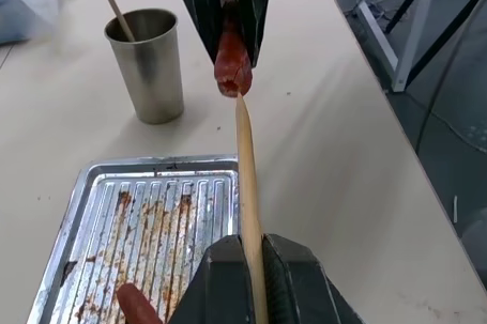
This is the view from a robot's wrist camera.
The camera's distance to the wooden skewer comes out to 120 millimeters.
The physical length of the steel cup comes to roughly 99 millimeters.
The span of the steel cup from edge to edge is 50 millimeters.
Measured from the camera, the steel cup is 343 millimeters away.
